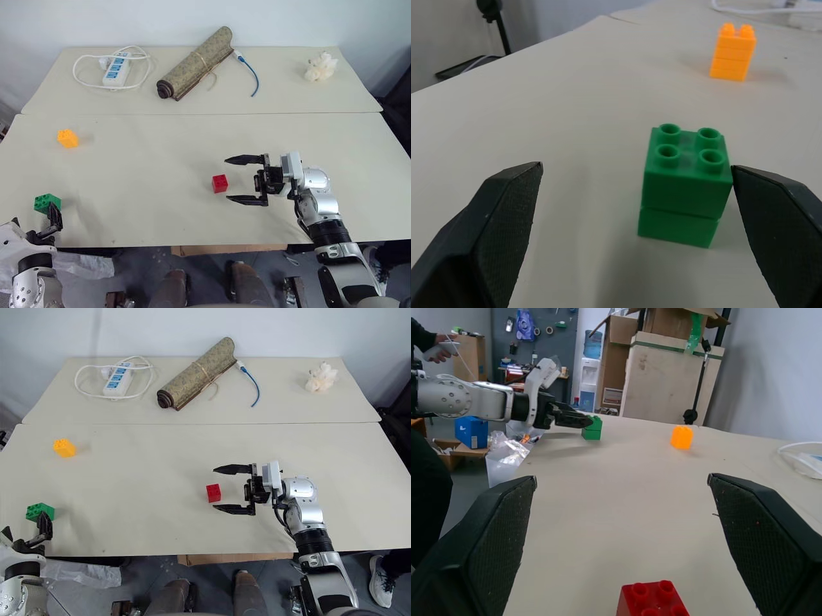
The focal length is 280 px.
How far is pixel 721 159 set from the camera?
98 millimetres

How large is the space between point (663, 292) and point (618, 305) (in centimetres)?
1.7

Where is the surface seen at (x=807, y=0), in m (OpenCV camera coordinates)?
(0.312, -0.250, 0.447)

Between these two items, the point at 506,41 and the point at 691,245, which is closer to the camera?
the point at 691,245

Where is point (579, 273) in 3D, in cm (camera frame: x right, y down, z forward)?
(-1.4, 4.5, 10.3)

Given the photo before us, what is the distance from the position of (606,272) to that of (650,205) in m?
0.030

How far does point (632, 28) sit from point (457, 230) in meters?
0.354

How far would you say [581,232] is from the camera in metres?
0.116

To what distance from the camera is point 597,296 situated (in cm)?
9.6

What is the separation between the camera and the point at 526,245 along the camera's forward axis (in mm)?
82

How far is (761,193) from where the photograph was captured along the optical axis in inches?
3.20

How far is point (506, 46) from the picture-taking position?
69.2 centimetres

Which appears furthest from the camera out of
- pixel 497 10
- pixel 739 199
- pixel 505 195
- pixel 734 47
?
pixel 497 10

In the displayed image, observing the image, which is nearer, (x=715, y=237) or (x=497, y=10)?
(x=715, y=237)

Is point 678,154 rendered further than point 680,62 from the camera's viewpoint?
No

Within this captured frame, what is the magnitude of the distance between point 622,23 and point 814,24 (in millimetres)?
267

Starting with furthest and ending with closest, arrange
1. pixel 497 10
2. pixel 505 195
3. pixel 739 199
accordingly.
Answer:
pixel 497 10 > pixel 739 199 > pixel 505 195

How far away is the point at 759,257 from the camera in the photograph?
80mm

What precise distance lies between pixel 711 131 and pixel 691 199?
3.0 cm

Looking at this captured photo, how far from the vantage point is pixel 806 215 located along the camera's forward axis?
6.4 cm

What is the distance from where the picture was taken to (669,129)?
11.5 centimetres

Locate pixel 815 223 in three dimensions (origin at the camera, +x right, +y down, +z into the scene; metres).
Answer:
(0.045, 0.016, 0.062)
